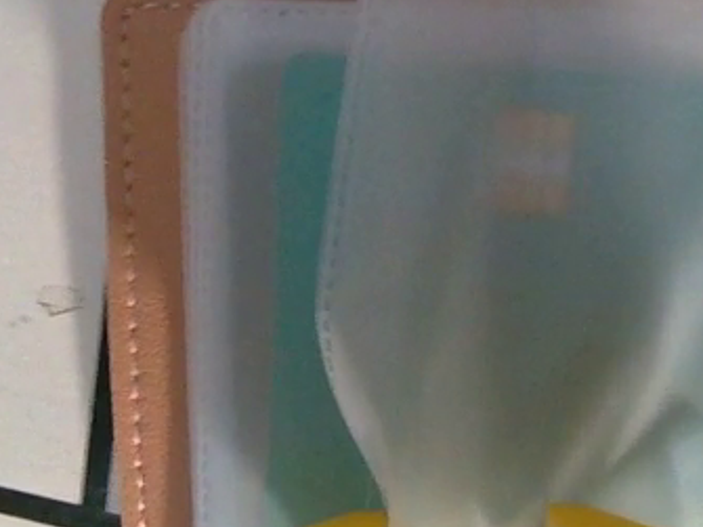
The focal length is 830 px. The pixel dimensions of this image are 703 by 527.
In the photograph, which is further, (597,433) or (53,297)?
(53,297)

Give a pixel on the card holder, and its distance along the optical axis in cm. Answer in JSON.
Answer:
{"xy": [152, 259], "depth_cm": 10.9}

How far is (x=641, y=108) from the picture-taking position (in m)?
0.085

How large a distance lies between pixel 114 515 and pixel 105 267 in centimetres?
3.4

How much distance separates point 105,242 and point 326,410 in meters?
0.038

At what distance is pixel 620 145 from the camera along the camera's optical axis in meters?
0.086

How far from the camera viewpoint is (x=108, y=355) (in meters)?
0.115

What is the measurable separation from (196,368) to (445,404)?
1.28 inches

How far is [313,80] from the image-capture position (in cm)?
9.3

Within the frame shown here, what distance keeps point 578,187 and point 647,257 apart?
11mm

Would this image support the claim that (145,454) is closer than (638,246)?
No

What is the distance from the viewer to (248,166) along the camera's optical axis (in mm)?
99

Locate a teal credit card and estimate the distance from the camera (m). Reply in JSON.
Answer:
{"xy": [303, 305], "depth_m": 0.097}

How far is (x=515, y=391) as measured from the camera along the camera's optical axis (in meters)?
0.090

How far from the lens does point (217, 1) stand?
0.102 metres

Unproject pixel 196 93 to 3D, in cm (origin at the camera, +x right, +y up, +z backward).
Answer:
(-1.8, 2.0, -10.1)

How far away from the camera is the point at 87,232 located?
0.374ft

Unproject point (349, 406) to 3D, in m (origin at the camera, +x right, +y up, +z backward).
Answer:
(0.000, -0.016, -0.095)
